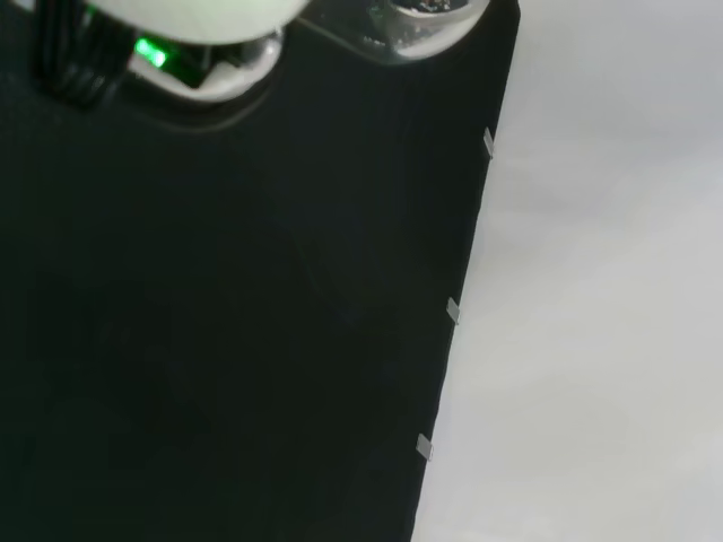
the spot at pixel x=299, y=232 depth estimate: 53 centimetres
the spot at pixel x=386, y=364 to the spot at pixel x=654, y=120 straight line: 47 centimetres
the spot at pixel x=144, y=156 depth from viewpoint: 38 centimetres
